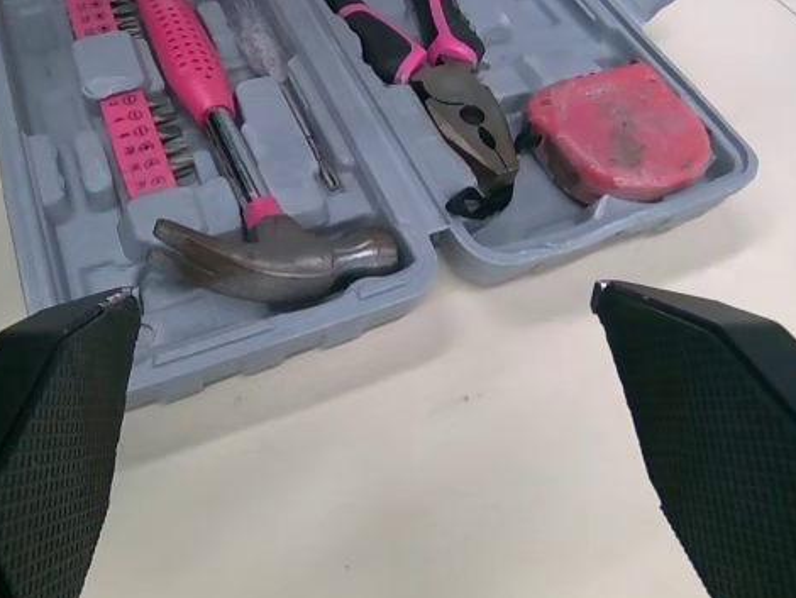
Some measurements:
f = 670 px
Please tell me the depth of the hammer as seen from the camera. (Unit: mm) ~198 millimeters.
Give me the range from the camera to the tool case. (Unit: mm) ~282 millimeters.
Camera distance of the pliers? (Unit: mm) ~265 millimeters.
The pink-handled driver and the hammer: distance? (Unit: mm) ~108 millimeters.
